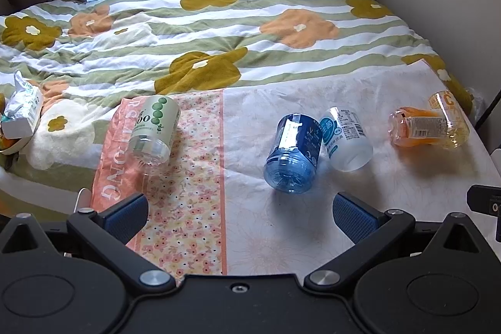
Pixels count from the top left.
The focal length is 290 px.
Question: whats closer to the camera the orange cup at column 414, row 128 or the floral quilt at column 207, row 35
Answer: That's the orange cup.

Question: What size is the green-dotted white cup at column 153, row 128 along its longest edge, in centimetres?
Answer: Estimated 10.2 centimetres.

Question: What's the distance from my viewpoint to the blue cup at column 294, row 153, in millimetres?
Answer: It's roughly 326 millimetres from the lens.

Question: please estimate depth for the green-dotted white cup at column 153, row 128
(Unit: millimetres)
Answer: The camera is 375 millimetres from the green-dotted white cup at column 153, row 128.

